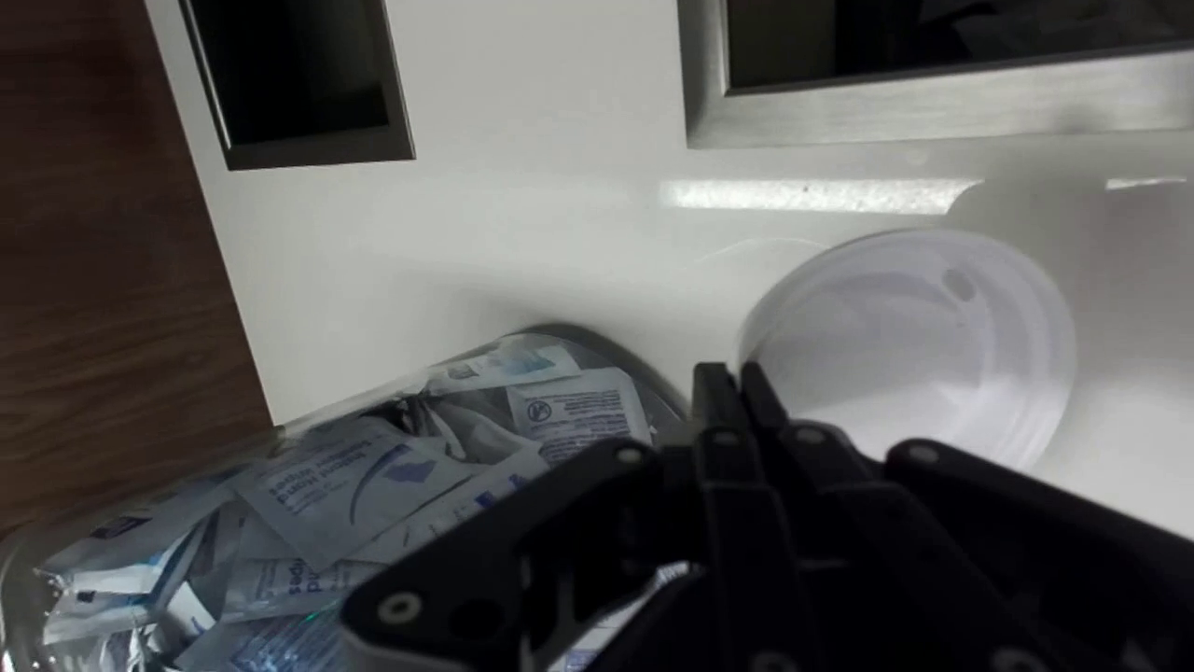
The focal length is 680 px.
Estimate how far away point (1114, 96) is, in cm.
15.6
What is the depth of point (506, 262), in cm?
33.8
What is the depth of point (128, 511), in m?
0.214
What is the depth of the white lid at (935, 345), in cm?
17.5
